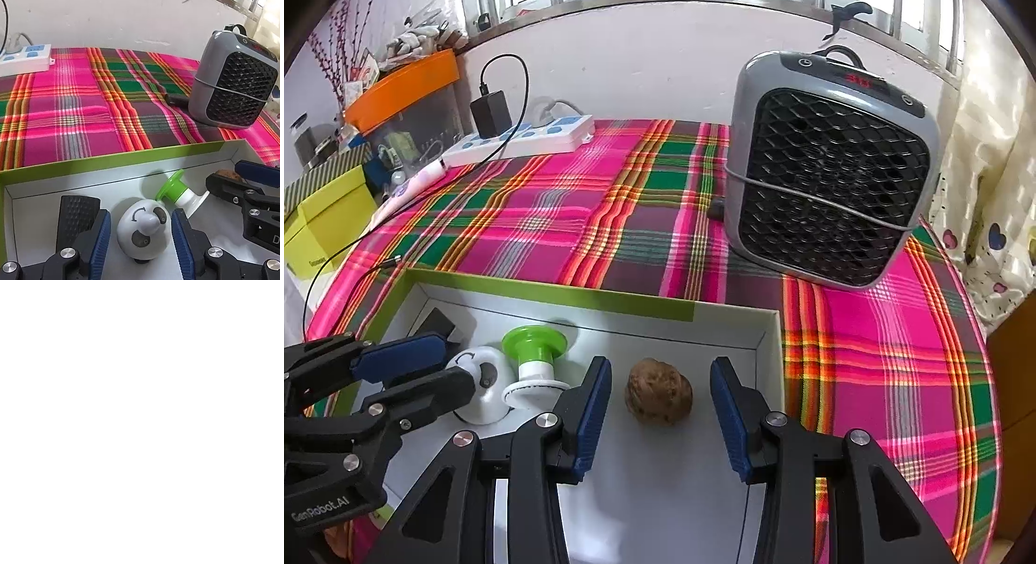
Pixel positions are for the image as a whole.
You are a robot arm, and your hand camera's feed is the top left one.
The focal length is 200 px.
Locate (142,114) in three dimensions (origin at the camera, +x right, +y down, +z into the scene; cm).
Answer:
(0.3, -3.2, 24.7)

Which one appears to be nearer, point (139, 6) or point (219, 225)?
point (219, 225)

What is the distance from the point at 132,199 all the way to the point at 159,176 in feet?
0.120

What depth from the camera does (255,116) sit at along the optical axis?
255 millimetres

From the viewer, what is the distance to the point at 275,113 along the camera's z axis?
2.168 ft

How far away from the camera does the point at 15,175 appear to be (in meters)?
0.117

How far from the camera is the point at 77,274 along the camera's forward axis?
0.064 metres

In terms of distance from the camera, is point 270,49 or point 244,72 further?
point 270,49

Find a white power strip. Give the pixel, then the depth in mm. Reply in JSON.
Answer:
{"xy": [27, 63], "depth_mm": 264}

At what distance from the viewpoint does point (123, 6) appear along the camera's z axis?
0.412 metres

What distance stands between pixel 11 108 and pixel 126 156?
16.7cm

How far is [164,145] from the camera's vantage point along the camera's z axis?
0.218 metres

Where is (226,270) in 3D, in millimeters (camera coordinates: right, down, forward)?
(33, 49, 59)

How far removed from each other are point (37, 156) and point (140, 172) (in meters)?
0.094

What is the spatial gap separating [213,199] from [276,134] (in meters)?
0.259

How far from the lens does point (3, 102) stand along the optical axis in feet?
0.693

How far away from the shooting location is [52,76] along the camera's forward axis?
0.913ft

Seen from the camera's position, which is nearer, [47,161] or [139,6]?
[47,161]
